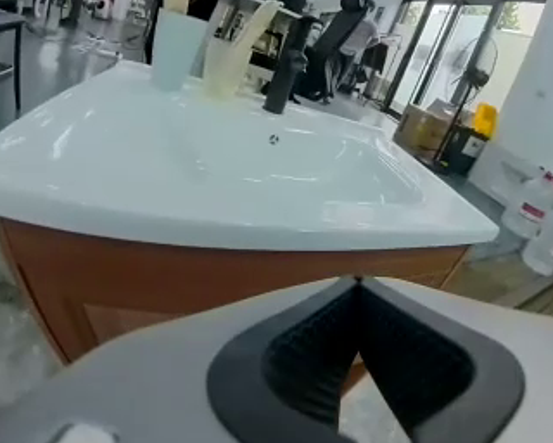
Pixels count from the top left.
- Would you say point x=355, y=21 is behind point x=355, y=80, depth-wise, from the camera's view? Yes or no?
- No
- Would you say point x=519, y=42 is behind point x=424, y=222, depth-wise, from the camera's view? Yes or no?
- Yes
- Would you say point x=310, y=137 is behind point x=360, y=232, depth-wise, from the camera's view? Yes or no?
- Yes
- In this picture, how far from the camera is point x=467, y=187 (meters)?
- 2.10 meters
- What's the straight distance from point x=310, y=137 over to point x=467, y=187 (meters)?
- 2.41 meters
